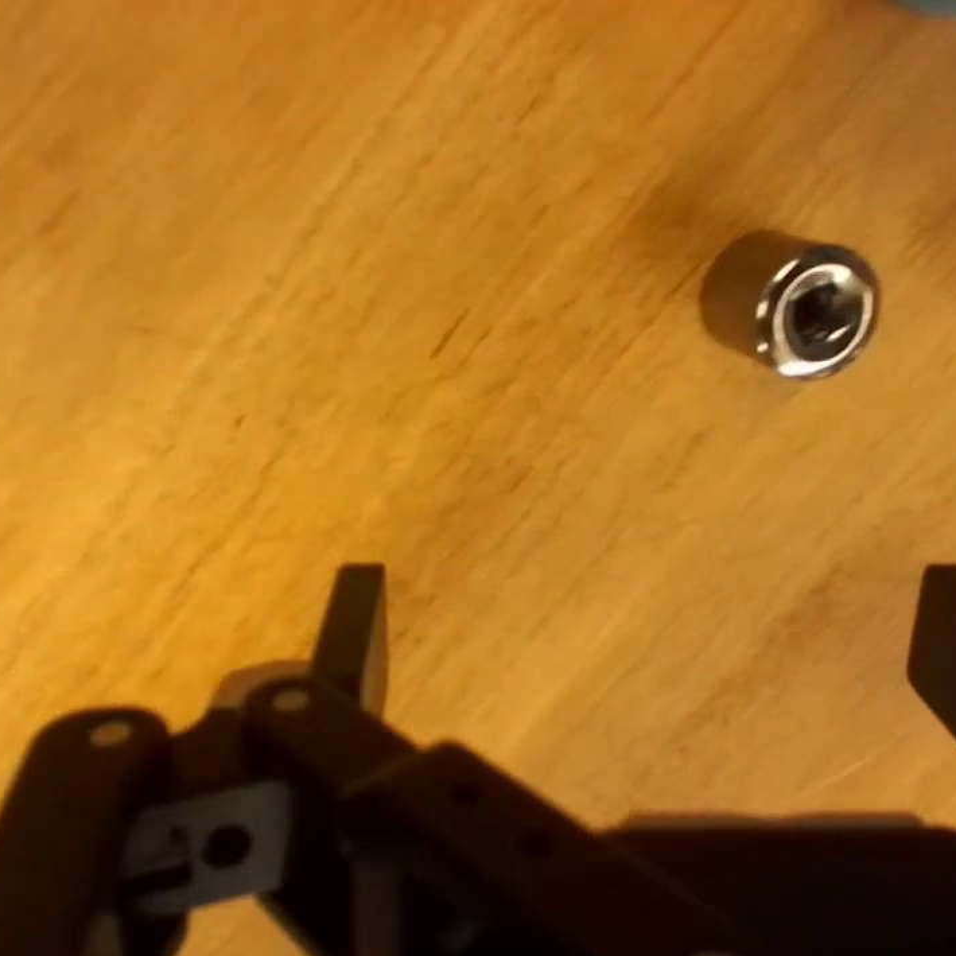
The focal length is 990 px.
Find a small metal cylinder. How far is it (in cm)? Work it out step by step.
Position in the image: (792, 287)
Endpoints: (701, 289), (876, 324)
Size in the image = √((876 - 701)² + (324 - 289)²) = 178 px
True size ≈ 3.6 cm
Depth = focal length × true size / size in the image = 990 × 3.6 / 178 = 20.0 cm
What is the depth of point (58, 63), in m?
0.178
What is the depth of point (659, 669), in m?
0.250
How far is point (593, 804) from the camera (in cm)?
26.1
